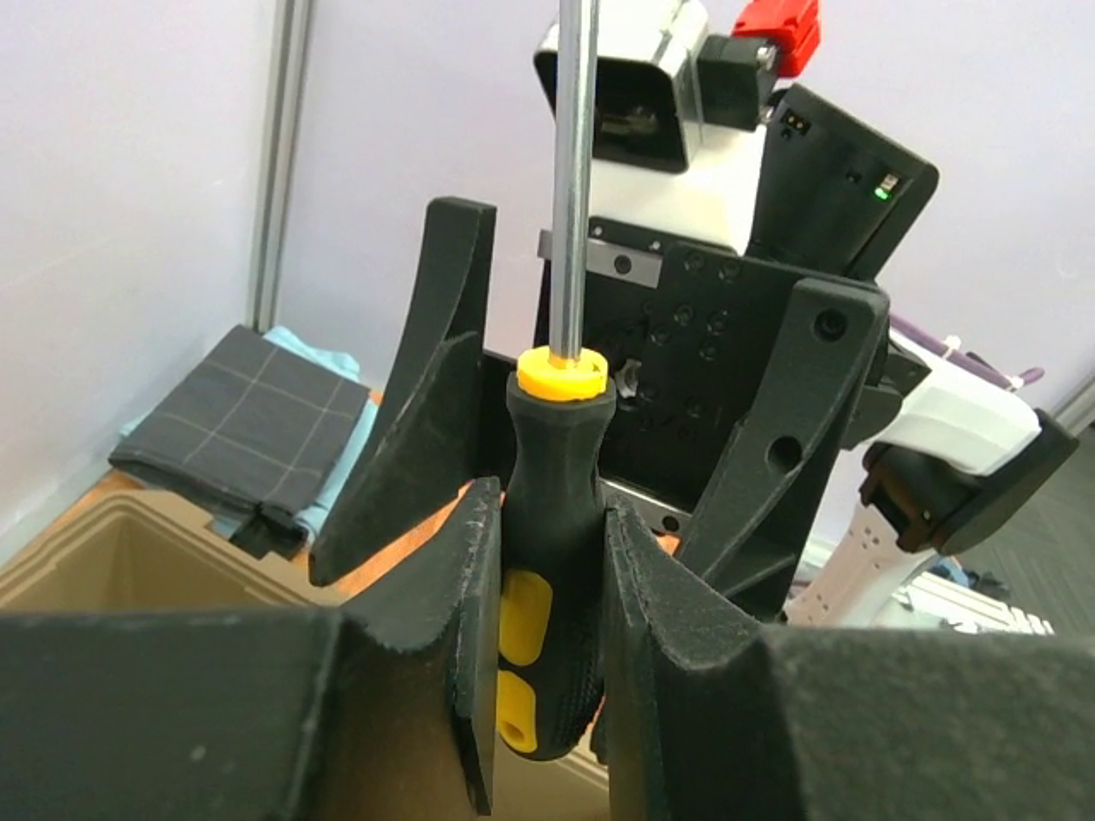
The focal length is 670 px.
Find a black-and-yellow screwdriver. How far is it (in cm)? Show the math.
Position in the image: (560, 397)
Opposite edges: (511, 378), (610, 382)
Size in the image = sqrt((610 - 511)^2 + (382 - 378)^2) = 99 px
Physical size: about 1.9 cm
Distance = focal length * physical size / size in the image = 670 * 1.9 / 99 = 12.9 cm
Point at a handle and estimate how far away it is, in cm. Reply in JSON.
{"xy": [553, 512], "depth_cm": 12.7}
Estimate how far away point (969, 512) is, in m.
0.465
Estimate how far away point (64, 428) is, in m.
0.630
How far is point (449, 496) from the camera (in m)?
0.231
